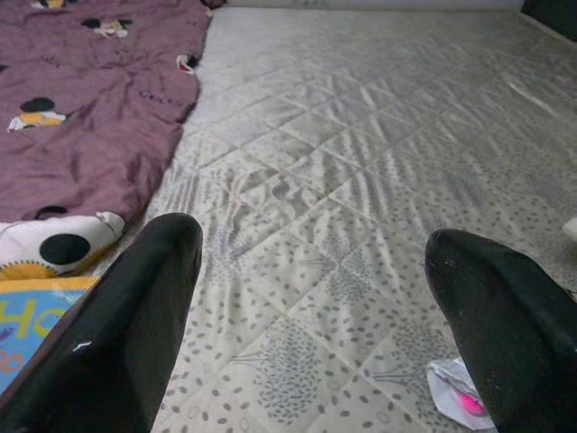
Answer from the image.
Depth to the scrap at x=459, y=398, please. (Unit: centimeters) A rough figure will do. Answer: Close to 34 centimeters.
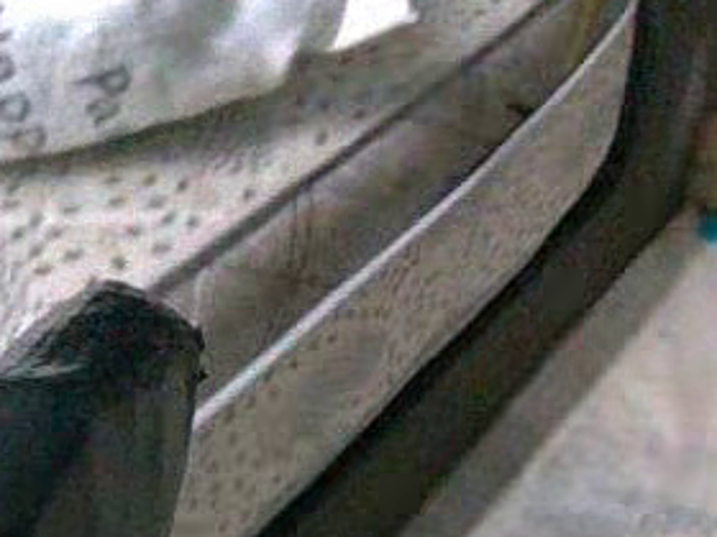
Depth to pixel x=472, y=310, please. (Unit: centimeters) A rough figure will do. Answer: Close to 74 centimeters.
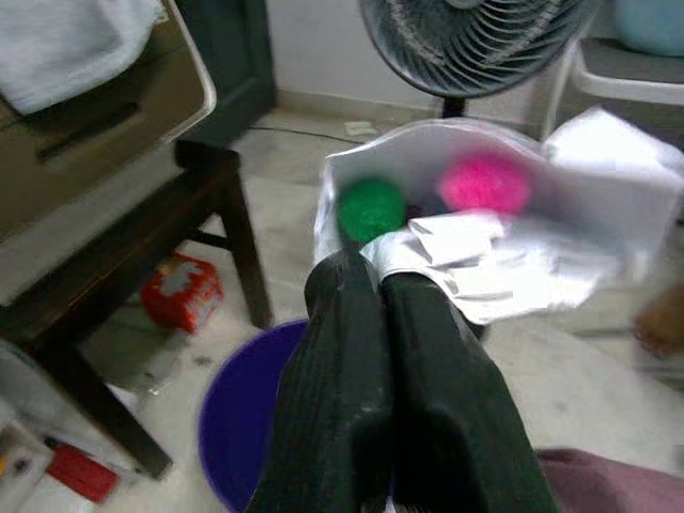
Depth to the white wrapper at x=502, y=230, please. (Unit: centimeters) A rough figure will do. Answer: Close to 12 centimeters.
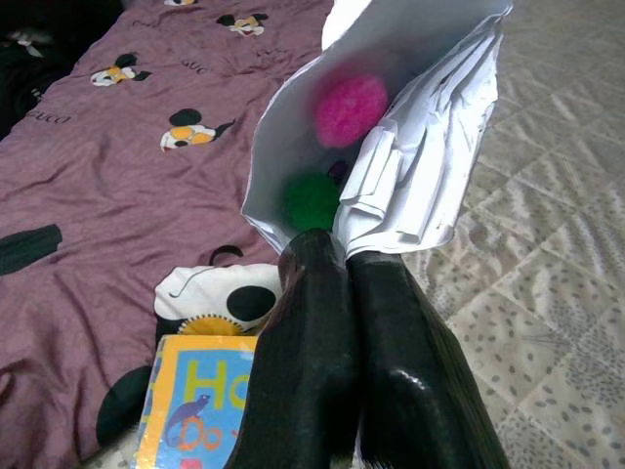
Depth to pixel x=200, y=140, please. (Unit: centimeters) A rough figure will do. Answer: Close to 66 centimeters.
